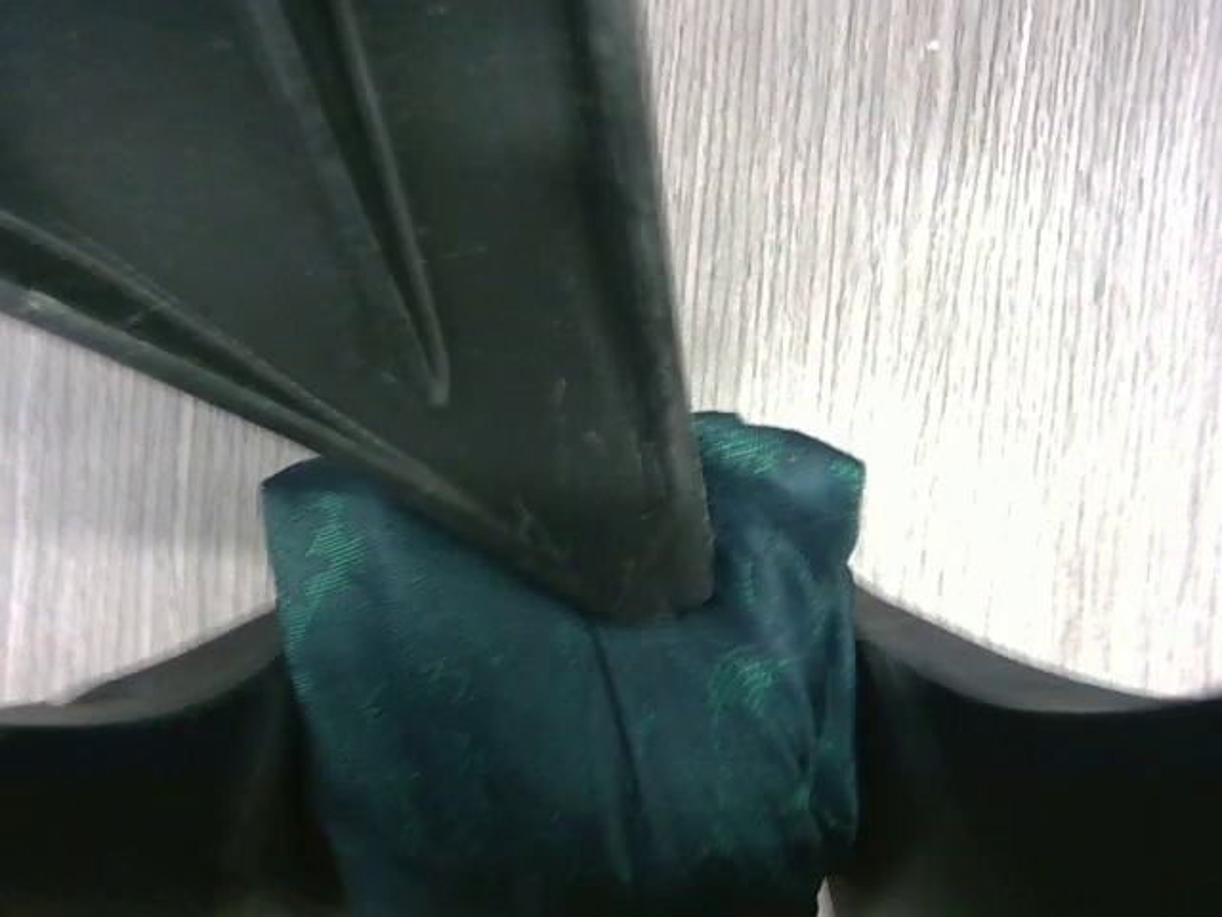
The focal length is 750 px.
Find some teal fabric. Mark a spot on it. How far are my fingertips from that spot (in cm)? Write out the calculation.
Where the fingertips would meet: pixel (595, 554), depth: about 14.9 cm
Teal fabric: pixel (524, 755), depth: about 7.9 cm
Ahead = object depth - fingertip depth = 7.9 - 14.9 = -7.0 cm
Right of the fingertips: about -0.6 cm
Down from the fingertips: about 1.3 cm
Straight-line distance = sqrt(ahead^2 + right^2 + down^2) = sqrt((-7.0)^2 + (-0.6)^2 + 1.3^2) = 7.1 cm
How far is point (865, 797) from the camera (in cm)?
9.7
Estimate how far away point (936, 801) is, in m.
0.077
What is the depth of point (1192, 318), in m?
0.153
